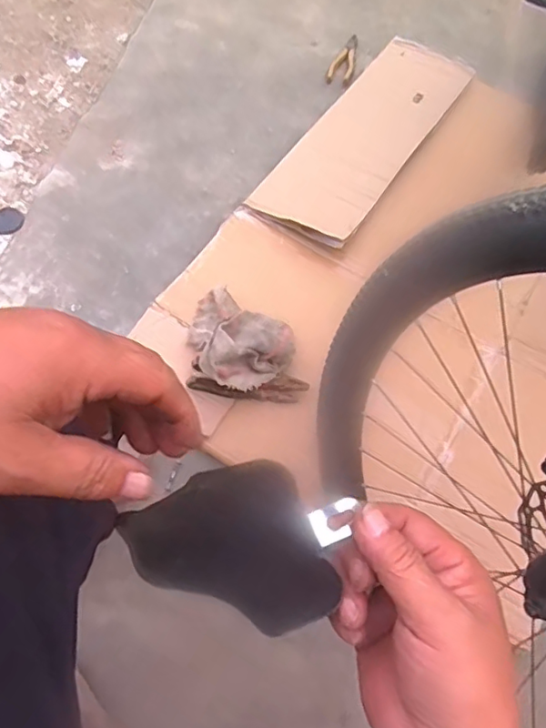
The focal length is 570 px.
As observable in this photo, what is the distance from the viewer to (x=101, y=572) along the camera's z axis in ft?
2.406

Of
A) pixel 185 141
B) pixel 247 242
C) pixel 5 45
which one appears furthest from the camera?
pixel 5 45

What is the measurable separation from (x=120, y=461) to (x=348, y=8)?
52.73 inches

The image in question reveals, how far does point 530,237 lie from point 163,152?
824 mm

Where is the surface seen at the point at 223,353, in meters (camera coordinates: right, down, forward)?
(-0.067, -0.014, 0.773)

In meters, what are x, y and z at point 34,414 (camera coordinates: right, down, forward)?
(-0.091, 0.019, 0.218)

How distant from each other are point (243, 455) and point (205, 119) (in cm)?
67.4

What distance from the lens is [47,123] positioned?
1129mm

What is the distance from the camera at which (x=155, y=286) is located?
0.968 meters

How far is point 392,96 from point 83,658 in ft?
3.544

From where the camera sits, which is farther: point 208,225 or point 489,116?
point 489,116

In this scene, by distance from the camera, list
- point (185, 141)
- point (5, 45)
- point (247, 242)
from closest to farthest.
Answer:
point (247, 242) < point (185, 141) < point (5, 45)

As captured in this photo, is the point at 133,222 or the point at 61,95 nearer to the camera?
the point at 133,222

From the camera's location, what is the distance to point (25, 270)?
971 millimetres

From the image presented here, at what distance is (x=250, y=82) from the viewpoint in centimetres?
116.2

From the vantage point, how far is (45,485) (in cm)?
22.7

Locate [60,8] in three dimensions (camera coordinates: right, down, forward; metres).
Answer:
(-0.460, -0.769, 1.240)

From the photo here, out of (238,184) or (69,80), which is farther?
(69,80)

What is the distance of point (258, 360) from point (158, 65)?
2.442ft

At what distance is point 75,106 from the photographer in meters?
1.150

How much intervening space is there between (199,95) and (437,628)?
1.122 m

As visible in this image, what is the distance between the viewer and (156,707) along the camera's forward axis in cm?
70.6

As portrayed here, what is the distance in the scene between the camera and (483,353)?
3.114 feet
